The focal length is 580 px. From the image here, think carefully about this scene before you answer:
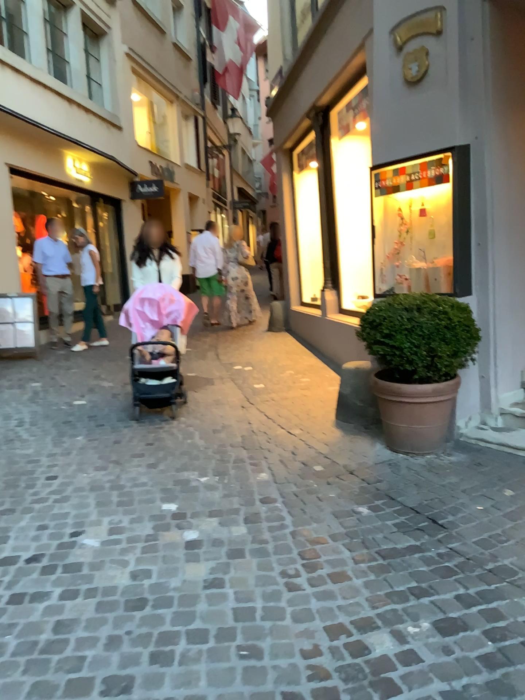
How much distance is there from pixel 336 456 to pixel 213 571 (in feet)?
5.01

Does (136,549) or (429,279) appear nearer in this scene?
(136,549)

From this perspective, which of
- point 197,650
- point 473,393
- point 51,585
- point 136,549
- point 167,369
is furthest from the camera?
point 167,369

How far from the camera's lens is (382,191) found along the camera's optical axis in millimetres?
4367

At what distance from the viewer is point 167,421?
4711mm

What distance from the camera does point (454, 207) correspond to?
3.92 metres

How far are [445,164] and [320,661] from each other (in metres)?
3.19

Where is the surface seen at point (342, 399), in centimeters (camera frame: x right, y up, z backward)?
(64, -45, -463)

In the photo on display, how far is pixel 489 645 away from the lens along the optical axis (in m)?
1.93

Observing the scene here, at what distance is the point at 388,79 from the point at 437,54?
1.44ft

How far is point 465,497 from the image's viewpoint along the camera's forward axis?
10.1ft

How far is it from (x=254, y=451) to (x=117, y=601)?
180 cm

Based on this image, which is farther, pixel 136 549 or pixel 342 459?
pixel 342 459

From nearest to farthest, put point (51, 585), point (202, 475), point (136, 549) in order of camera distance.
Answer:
point (51, 585) < point (136, 549) < point (202, 475)

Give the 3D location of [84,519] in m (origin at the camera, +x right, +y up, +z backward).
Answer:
(-0.90, -0.91, -2.97)

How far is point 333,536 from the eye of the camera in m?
2.73

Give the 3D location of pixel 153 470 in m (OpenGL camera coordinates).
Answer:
(-0.68, -0.81, -3.66)

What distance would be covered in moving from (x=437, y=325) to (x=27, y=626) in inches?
102

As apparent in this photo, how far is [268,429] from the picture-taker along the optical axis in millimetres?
4422

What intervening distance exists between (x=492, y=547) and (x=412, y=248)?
7.70ft

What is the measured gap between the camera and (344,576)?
7.79 ft

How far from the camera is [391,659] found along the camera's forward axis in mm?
1885

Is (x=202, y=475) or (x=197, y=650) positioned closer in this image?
(x=197, y=650)
